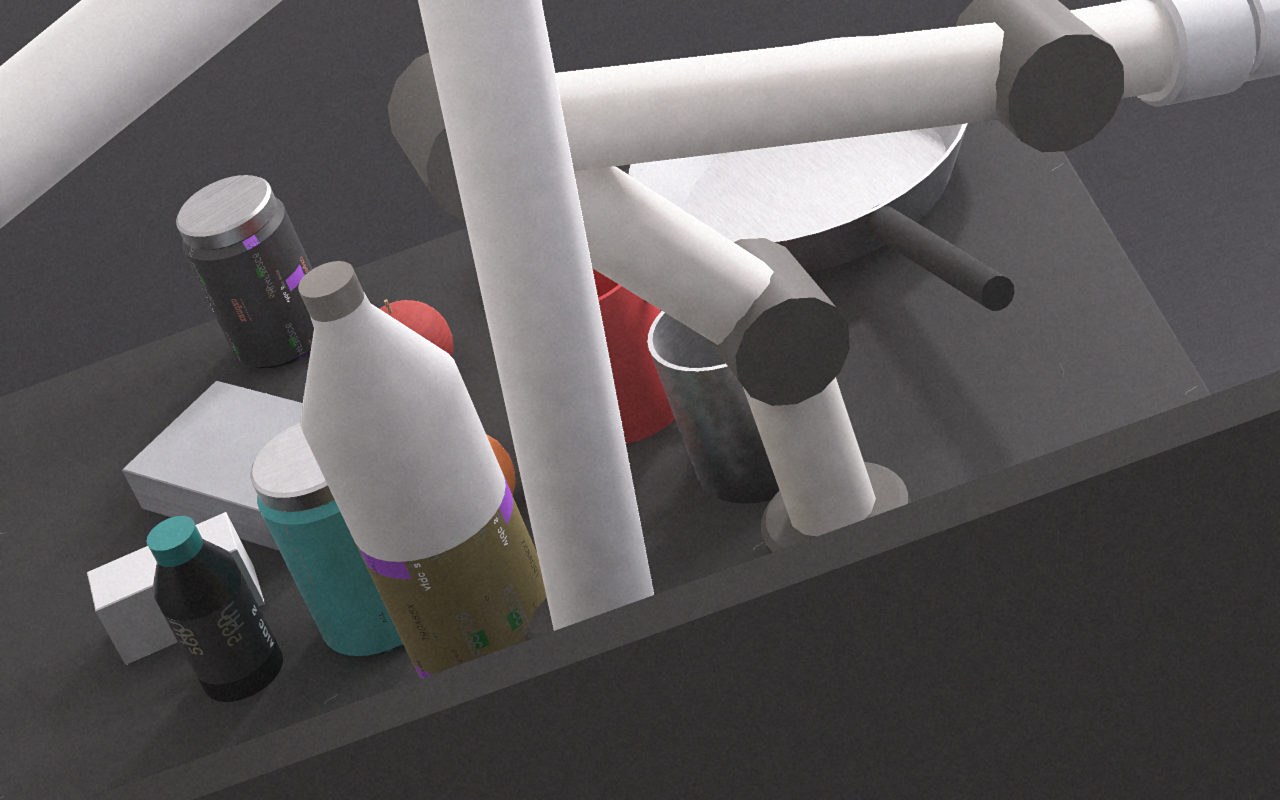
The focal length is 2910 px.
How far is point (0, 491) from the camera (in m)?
2.000
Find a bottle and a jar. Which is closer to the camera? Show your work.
Bottle: pixel (415, 479), depth ≈ 150.9 cm
Jar: pixel (249, 269), depth ≈ 196.2 cm
Depths: 150.9 < 196.2
Answer: bottle
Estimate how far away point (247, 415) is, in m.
1.916
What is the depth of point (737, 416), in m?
1.702
